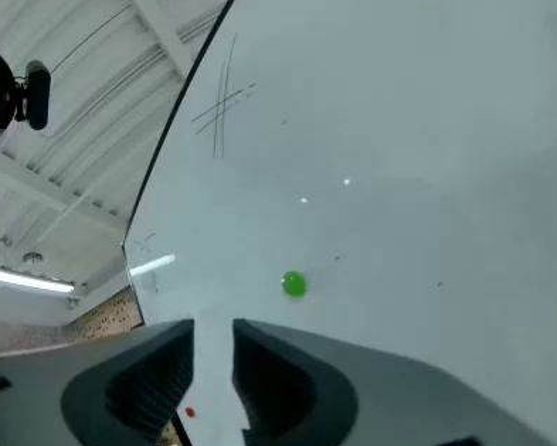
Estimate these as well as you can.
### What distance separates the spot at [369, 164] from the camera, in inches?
8 inches.

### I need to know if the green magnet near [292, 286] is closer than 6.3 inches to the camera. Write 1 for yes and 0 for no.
0

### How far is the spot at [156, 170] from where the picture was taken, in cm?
48 centimetres.

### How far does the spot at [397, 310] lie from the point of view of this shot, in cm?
20 centimetres.

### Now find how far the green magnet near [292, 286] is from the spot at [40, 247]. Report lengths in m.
3.02 metres.

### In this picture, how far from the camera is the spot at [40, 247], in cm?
151 centimetres.

